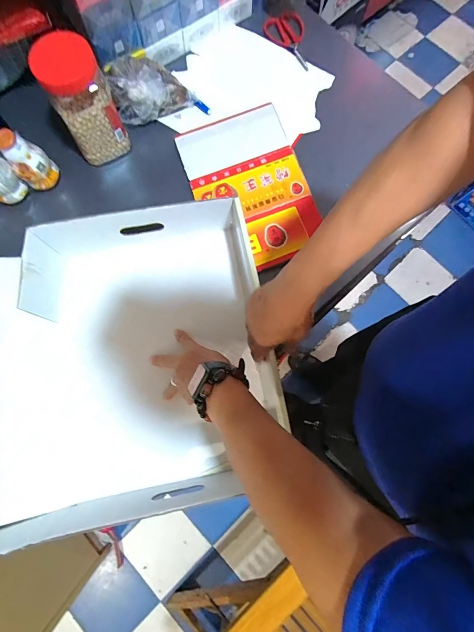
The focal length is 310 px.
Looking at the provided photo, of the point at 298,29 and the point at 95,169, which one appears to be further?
the point at 298,29

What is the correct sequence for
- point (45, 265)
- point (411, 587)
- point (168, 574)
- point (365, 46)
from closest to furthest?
1. point (411, 587)
2. point (45, 265)
3. point (168, 574)
4. point (365, 46)

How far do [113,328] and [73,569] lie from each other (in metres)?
0.73

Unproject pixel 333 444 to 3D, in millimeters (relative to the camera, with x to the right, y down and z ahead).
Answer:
(139, 184, 447)

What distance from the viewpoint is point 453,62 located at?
1654 millimetres

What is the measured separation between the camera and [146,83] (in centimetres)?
57.1

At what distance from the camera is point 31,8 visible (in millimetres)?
510

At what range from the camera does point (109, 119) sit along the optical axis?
0.55 meters

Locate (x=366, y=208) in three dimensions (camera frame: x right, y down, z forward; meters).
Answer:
(0.130, -0.108, 0.314)

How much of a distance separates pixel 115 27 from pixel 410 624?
83.7cm

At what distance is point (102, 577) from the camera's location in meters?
1.12

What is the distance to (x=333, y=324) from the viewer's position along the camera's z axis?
1.33 metres

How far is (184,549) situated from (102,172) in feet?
4.04

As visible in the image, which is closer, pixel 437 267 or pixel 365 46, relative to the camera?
pixel 437 267

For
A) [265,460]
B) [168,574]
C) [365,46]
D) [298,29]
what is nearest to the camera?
[265,460]

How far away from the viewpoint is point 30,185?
1.872ft

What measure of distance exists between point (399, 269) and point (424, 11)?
4.981ft

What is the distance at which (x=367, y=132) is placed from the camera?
661 mm

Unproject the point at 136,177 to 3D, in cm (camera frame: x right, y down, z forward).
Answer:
(-20.0, -27.6, 62.4)

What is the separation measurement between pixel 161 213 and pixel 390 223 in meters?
0.34

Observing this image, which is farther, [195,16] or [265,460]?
[195,16]

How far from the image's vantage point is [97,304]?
1.752 feet

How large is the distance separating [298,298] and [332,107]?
512mm
